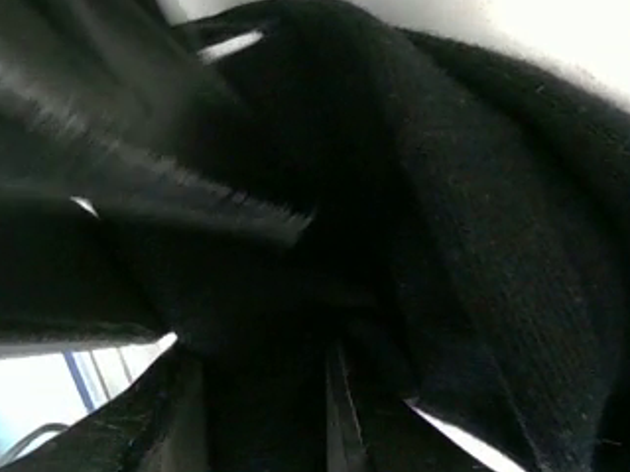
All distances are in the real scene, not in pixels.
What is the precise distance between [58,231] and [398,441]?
0.068 m

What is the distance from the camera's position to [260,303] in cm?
12.7

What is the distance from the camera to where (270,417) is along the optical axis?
0.429ft

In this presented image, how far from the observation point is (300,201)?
0.387 feet

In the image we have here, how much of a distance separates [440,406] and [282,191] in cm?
4.3

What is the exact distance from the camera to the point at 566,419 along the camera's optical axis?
0.328ft

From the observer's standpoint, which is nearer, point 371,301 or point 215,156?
point 215,156

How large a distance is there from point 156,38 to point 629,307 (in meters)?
0.072

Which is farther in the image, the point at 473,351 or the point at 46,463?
the point at 473,351

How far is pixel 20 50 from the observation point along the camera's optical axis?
74 mm

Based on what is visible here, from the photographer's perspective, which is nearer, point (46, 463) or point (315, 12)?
point (46, 463)

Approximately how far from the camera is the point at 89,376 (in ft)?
1.074

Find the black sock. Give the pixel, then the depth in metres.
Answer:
(538, 270), 0.097 metres

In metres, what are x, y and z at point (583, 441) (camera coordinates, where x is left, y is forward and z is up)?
(-0.035, 0.101, -0.027)

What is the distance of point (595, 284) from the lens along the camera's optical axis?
0.099 metres

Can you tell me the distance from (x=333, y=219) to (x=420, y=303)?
0.063 ft

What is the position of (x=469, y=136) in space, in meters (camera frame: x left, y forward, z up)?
(-0.020, 0.100, 0.013)

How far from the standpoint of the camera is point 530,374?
0.322 ft
